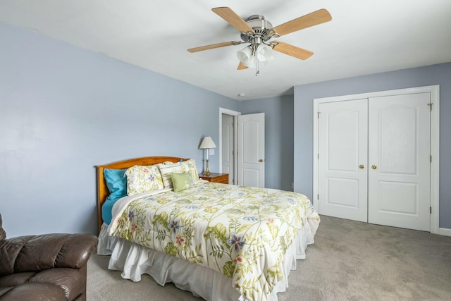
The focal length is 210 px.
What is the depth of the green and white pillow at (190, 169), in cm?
333.0
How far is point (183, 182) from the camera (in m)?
2.773
